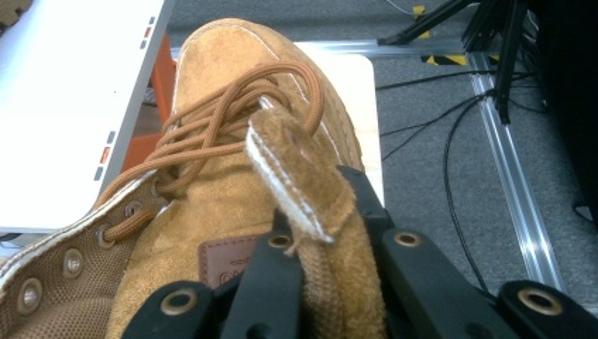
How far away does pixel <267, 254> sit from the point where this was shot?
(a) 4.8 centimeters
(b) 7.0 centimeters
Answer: (b)
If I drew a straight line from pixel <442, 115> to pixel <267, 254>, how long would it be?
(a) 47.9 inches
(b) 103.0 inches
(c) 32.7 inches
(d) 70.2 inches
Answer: (a)
